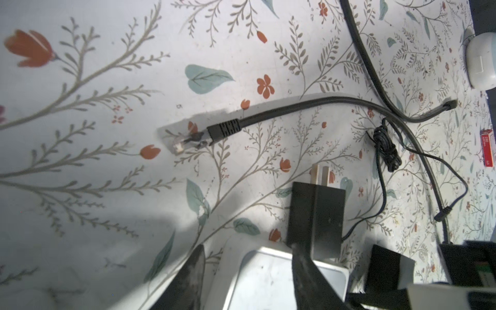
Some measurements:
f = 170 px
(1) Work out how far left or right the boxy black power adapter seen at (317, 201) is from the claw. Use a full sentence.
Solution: Taken left-right from the claw, the boxy black power adapter seen at (317, 201) is located 5.1 centimetres right.
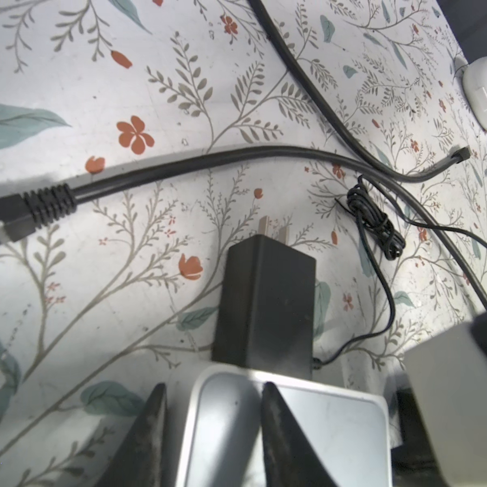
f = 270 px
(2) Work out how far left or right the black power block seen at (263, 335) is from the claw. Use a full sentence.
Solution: Taken left-right from the claw, the black power block seen at (263, 335) is located 1.9 centimetres right.
